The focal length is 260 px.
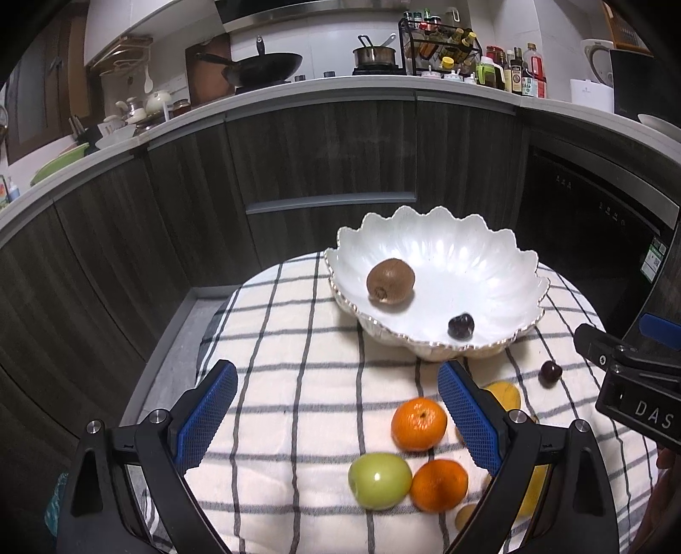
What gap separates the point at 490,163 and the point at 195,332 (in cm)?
131.7

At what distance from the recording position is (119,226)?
0.64 m

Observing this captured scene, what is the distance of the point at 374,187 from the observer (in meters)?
0.80

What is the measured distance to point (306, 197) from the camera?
0.83 metres

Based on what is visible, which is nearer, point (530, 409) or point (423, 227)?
point (530, 409)

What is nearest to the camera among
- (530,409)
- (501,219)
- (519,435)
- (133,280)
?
(519,435)

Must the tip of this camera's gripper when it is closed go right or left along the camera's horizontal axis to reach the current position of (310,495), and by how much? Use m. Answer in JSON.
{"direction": "left", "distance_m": 0.022}

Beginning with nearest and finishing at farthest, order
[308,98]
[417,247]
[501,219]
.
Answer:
1. [417,247]
2. [308,98]
3. [501,219]

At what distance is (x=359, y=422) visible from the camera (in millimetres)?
221

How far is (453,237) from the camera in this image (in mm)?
393

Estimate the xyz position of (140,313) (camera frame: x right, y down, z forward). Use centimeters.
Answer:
(-71.9, 8.4, 75.6)

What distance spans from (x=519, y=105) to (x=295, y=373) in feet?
3.19

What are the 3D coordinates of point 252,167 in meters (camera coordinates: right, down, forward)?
(-0.279, -0.402, 0.761)

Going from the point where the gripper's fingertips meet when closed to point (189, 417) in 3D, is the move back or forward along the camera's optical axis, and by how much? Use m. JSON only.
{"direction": "back", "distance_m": 0.064}

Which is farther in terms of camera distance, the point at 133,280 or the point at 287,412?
the point at 133,280

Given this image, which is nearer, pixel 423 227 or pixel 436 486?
pixel 436 486

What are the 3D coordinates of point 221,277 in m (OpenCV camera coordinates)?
(-0.501, -0.055, 1.059)

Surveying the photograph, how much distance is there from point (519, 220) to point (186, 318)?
4.751ft

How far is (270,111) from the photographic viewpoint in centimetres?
64.2

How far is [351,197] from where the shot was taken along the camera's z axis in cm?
82.5

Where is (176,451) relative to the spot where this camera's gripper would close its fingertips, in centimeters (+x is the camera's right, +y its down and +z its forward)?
(-4.7, 1.2, -7.6)

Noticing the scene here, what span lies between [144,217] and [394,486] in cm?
106.6

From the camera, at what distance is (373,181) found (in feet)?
2.59

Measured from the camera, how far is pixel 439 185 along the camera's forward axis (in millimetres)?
778

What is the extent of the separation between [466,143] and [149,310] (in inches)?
49.75

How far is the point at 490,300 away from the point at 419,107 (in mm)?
636

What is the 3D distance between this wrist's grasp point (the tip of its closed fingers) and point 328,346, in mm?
170
